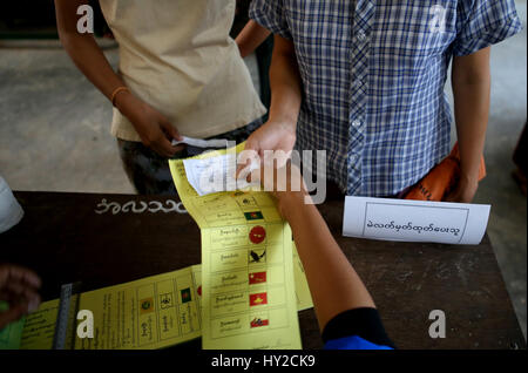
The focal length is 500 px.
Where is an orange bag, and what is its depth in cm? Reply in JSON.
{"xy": [441, 178], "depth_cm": 112.3}
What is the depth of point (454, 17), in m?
0.894
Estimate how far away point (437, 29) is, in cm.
91.7
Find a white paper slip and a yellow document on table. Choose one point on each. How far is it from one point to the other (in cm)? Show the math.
White paper slip: pixel (415, 221), depth: about 88.0 cm
Yellow document on table: pixel (242, 266), depth: about 81.6 cm
Offset in the image plane: about 31.3 cm
Depth offset = 88.0 - 81.6 = 6.4 cm
Total distance = sqrt(offset in the image plane^2 + depth offset^2) = sqrt(31.3^2 + 6.4^2) = 31.9 cm
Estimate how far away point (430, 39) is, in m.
0.925
